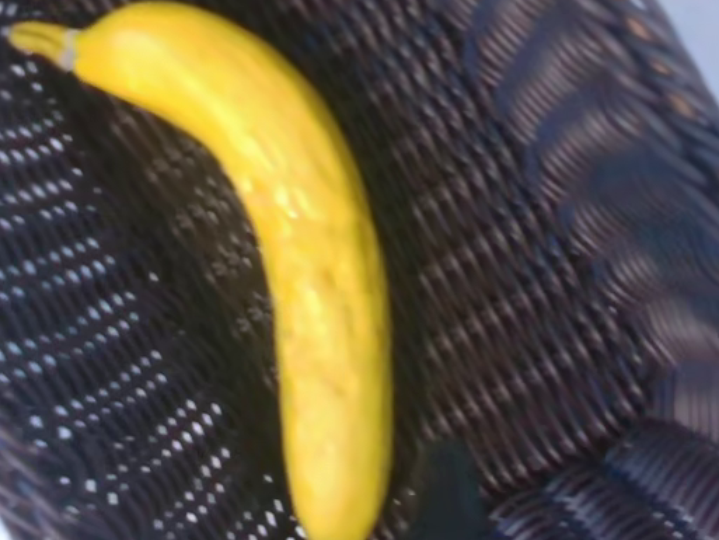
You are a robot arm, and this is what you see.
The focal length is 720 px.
- banana pixel: (310, 286)
- Euclidean distance the spot at pixel (604, 387) to the weave @ (561, 286): 39 millimeters.
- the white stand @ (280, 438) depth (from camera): Not visible.
- the spot at pixel (170, 213) / the spot at pixel (423, 93) distance: 105 millimeters.
- distance camera to the spot at pixel (31, 296): 226 millimeters.
